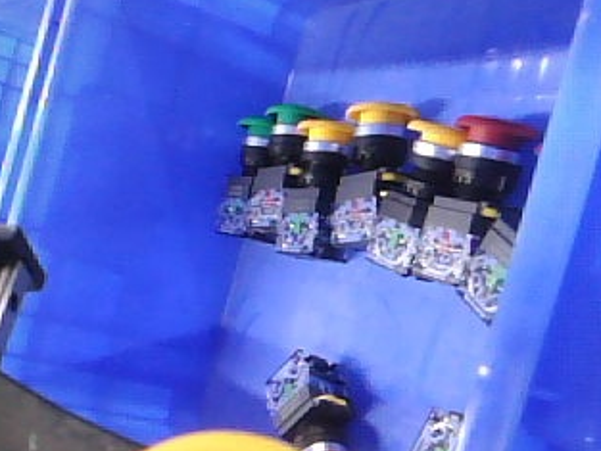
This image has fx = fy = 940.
Between the spot at <144, 196> and the spot at <513, 23>, the object deeper in the scene is the spot at <144, 196>.
The spot at <367, 39> lies at roughly 55.3 cm from the camera.
The distance separating the spot at <225, 265> and the spot at <264, 125> is roughly 10.4 cm.
The distance from the camera to the spot at <260, 144> is 57.0 cm.
Between the spot at <300, 187> and the spot at <144, 196>, the distance is 11.4 cm.
The 3D distance between the spot at <513, 23> and the spot at <367, 39> comes to 11.5 cm.
The distance between the lens and the spot at <300, 187> is 54.1 cm.
